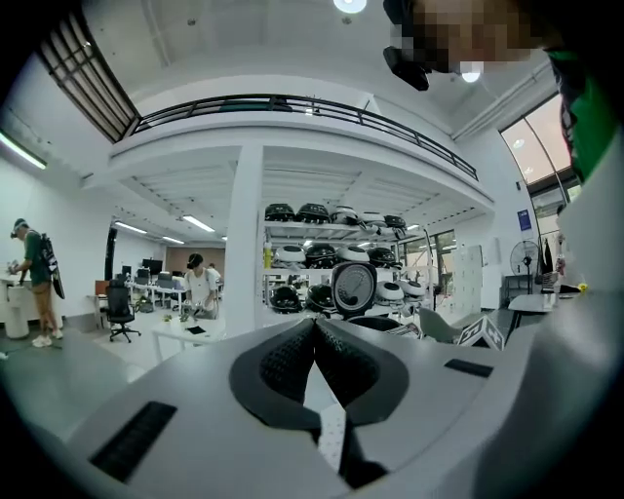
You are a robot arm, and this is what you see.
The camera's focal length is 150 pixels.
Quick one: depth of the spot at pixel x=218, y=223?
4.202 m
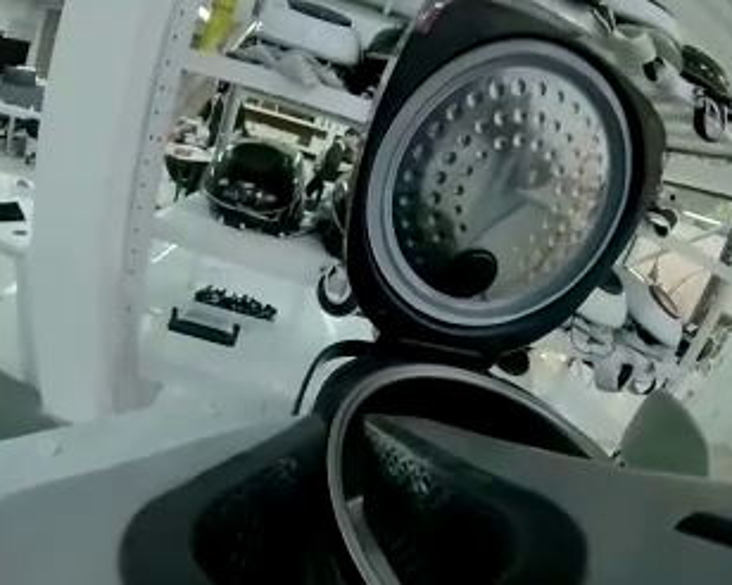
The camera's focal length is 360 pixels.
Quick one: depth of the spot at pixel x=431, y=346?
0.323 m
